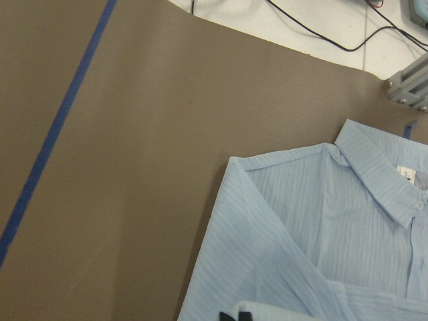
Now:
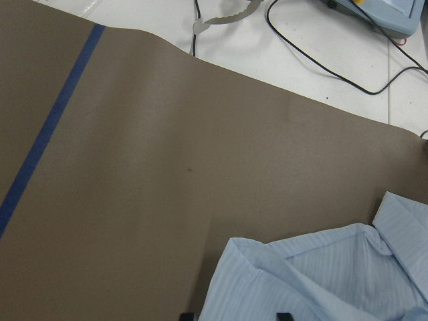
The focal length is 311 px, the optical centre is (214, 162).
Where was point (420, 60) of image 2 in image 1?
[395, 21]
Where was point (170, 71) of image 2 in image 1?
[173, 26]
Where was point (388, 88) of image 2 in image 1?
[364, 45]
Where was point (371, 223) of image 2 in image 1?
[333, 143]
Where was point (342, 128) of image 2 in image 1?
[314, 71]
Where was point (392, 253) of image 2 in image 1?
[349, 164]
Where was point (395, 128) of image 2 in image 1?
[359, 71]
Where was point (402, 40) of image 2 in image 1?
[380, 2]
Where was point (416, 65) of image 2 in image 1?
[391, 25]
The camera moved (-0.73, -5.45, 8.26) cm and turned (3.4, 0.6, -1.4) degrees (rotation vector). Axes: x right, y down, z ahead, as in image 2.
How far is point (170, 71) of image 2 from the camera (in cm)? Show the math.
In image 1: (173, 26)
Lens distortion: small
Corrected for the turn = (173, 26) rotated by (-3.4, -0.6, 1.4) degrees = (174, 46)
Shift in y = 46 − 71 = -25 px
Pixels from centre = 46 − 162 = -116 px
Depth = (focal length × move down − pixels from centre × move ahead) ÷ shift = (311 × (-5.45) − (-116) × 8.26) ÷ (-25) = (-1694.95 − (-958.16)) ÷ (-25) = -736.79 ÷ (-25) = 29.5 cm
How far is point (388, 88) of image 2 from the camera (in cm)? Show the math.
In image 1: (364, 45)
Lens distortion: small
Corrected for the turn = (364, 45) rotated by (-3.4, -0.6, 1.4) degrees = (360, 70)
Shift in x = 360 − 388 = -28 px
Pixels from centre = 360 − 214 = 146 px
Depth = (focal length × move right − pixels from centre × move ahead) ÷ shift = (311 × (-0.73) − 146 × 8.26) ÷ (-28) = (-227.03 − 1205.96) ÷ (-28) = -1432.99 ÷ (-28) = 51.2 cm
